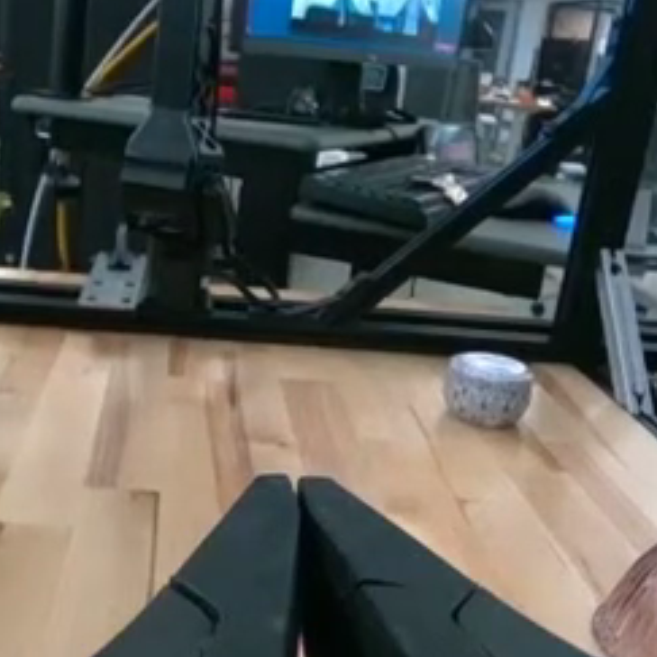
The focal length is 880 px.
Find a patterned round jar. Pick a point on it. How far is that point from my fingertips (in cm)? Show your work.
Where the fingertips would meet: pixel (299, 512), depth ~ 11.0 cm
Patterned round jar: pixel (490, 382), depth ~ 61.8 cm
Forward = object depth - fingertip depth = 61.8 - 11.0 = 50.8 cm
Right of the fingertips ~ 18.2 cm
Down from the fingertips ~ -0.3 cm
Distance = sqrt(forward**2 + right**2 + down**2) = sqrt(50.8**2 + 18.2**2 + (-0.3)**2) = 54.0 cm
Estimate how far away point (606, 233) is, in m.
0.73
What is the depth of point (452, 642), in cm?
6.5
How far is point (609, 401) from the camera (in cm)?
68.1
